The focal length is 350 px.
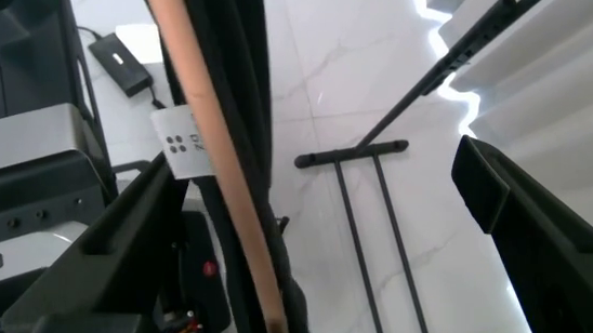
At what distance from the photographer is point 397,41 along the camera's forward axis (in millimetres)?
1319

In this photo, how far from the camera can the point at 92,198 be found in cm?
34.9

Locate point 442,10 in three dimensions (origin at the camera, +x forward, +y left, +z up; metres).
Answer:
(1.299, -0.554, 0.594)

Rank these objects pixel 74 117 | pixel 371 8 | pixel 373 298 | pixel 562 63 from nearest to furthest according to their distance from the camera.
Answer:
pixel 74 117
pixel 562 63
pixel 373 298
pixel 371 8

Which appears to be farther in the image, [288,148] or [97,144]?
[288,148]

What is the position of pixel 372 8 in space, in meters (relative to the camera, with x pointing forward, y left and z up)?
(1.345, -0.300, 0.621)

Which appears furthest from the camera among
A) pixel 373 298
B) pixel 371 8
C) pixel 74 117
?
pixel 371 8

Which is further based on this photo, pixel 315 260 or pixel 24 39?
pixel 315 260

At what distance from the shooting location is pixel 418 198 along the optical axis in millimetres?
1187

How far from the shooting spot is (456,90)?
1261 mm

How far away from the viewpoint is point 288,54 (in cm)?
124.7

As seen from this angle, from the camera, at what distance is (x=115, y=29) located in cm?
114.6

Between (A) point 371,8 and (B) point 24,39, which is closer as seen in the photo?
(B) point 24,39

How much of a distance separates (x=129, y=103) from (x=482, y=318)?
1.31 m

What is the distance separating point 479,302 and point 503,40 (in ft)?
2.68

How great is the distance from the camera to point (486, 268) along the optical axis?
1.15 m

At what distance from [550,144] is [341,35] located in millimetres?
768

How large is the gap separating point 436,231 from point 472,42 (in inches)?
28.65

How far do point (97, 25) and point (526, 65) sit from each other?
1.35m

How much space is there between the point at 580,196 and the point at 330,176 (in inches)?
26.65

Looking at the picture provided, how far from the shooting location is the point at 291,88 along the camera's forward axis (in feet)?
4.00

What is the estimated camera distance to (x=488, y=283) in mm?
1139

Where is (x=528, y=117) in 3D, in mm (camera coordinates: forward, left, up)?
(1000, -676, 143)
